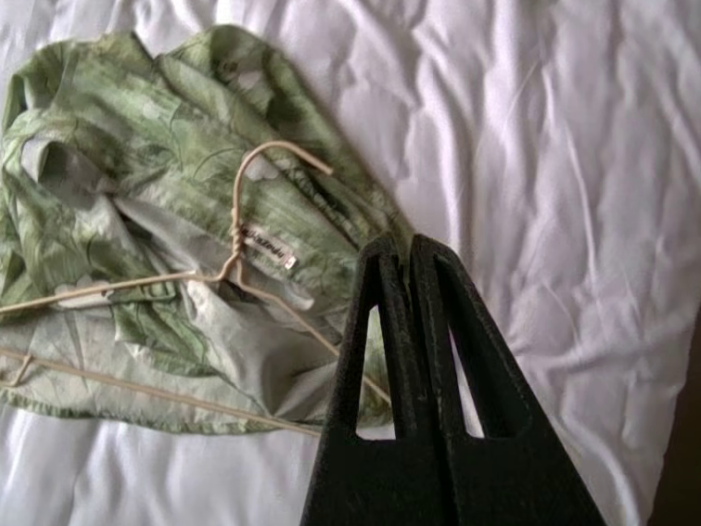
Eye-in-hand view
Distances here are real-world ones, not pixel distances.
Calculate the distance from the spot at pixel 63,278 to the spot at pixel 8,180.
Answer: 8.1 cm.
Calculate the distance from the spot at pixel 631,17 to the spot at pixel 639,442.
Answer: 40.9 cm.
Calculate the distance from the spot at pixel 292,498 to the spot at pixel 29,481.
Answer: 20.5 cm.
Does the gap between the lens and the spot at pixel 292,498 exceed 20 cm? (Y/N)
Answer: Y.
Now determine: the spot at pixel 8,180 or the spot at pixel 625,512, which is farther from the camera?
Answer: The spot at pixel 625,512.
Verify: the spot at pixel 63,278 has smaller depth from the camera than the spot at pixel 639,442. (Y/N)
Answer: Y.
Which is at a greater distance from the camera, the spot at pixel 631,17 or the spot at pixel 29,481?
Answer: The spot at pixel 631,17.
